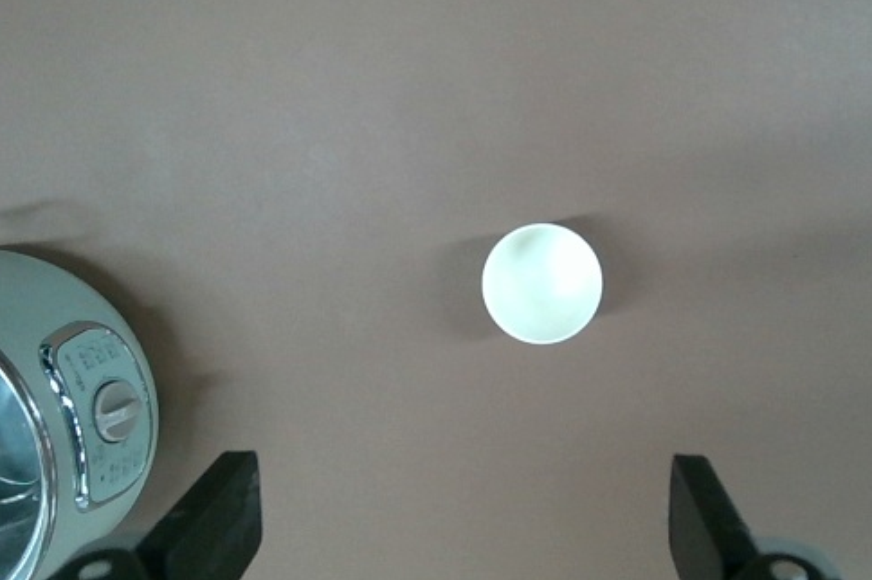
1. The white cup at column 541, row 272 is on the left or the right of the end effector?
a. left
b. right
b
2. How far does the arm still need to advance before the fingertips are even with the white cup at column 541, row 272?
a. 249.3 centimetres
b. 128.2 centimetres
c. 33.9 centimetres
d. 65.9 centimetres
c
